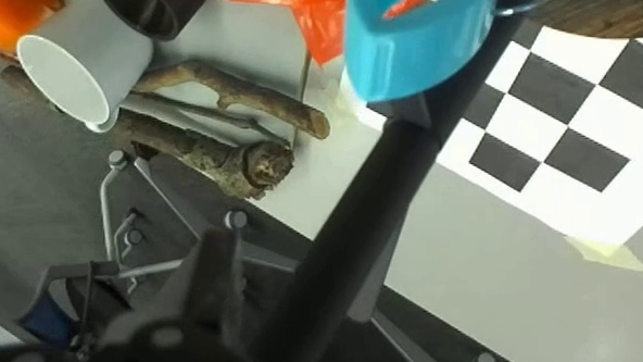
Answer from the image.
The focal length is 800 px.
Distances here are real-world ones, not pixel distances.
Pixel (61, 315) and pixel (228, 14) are 2373 millimeters apart.
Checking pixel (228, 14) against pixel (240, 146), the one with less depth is pixel (228, 14).
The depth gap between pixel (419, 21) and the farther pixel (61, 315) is 2521 millimeters.
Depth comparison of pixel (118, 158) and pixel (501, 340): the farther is pixel (118, 158).
